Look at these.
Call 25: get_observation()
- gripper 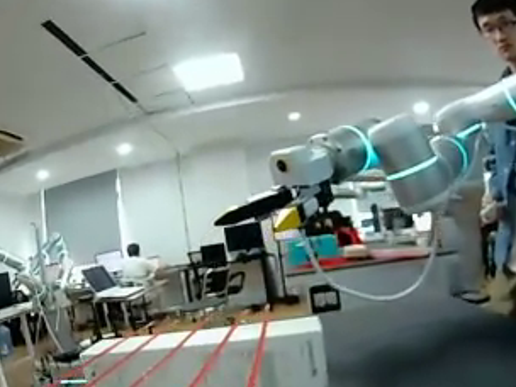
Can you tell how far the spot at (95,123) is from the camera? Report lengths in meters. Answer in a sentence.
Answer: The camera sees the spot at (95,123) at a depth of 3.89 metres.
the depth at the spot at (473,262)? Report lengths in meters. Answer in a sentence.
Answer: From the viewpoint of this photo, the spot at (473,262) is 2.36 metres away.
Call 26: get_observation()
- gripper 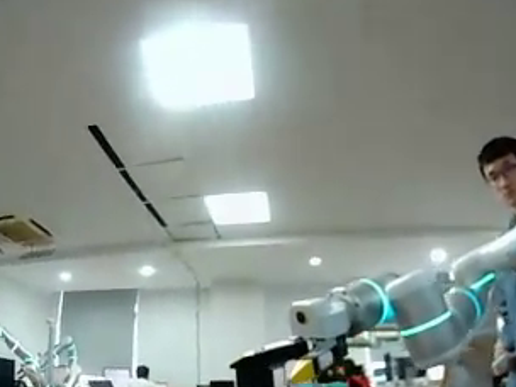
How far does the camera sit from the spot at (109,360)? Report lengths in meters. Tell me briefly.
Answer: The camera depth at the spot at (109,360) is 5.07 metres.
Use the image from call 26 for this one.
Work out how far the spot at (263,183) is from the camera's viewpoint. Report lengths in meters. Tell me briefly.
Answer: The depth of the spot at (263,183) is 3.22 metres.
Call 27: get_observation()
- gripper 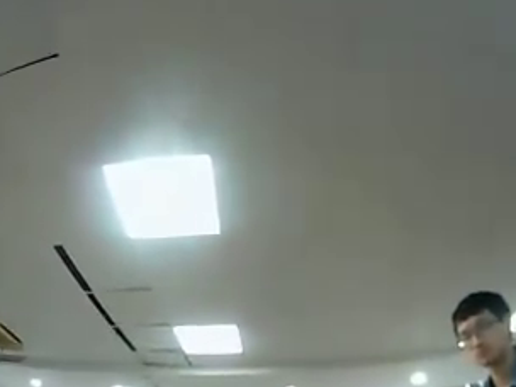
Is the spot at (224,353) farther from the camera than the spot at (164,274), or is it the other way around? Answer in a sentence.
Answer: Checking the spot at (224,353) against the spot at (164,274), the farther from the camera turns out to be the spot at (224,353).
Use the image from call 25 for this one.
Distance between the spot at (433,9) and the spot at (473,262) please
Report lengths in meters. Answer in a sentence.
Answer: The distance separating the spot at (433,9) and the spot at (473,262) is roughly 2.09 metres.
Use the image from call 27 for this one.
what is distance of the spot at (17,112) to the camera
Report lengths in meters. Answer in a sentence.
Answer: Relative to the camera, the spot at (17,112) sits at a depth of 1.51 metres.
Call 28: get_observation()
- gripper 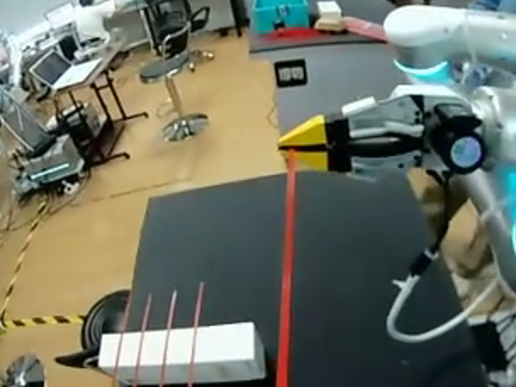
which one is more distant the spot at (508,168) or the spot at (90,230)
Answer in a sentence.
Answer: Out of the spot at (508,168) and the spot at (90,230), the one further from the camera is the spot at (90,230).
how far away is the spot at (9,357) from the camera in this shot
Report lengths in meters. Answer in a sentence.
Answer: The camera sees the spot at (9,357) at a depth of 1.55 metres.
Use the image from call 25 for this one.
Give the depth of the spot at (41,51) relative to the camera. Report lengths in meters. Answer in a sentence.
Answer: Relative to the camera, the spot at (41,51) sits at a depth of 2.23 metres.
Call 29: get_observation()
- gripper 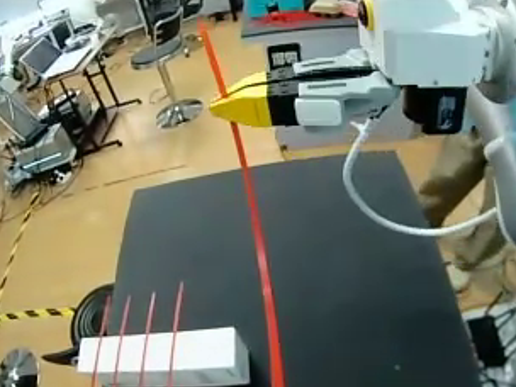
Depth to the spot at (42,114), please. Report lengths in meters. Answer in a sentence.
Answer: The z-distance from the camera to the spot at (42,114) is 2.66 metres.
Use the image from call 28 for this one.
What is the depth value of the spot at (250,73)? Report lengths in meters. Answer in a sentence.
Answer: Judging by eye, the spot at (250,73) is 3.32 metres from the camera.
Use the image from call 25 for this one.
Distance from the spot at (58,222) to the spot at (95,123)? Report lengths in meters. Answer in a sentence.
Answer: The vector from the spot at (95,123) to the spot at (58,222) has a length of 2.83 metres.
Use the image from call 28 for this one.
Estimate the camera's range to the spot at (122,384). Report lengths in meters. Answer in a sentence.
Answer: Looking through the camera, the spot at (122,384) is about 0.60 metres away.
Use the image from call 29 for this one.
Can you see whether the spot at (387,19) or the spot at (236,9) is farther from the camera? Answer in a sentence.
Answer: In terms of distance to the camera, between the spot at (387,19) and the spot at (236,9) the larger belongs to the spot at (236,9).
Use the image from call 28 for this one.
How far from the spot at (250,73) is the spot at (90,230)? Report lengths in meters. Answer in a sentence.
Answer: The distance separating the spot at (90,230) and the spot at (250,73) is roughly 2.05 metres.
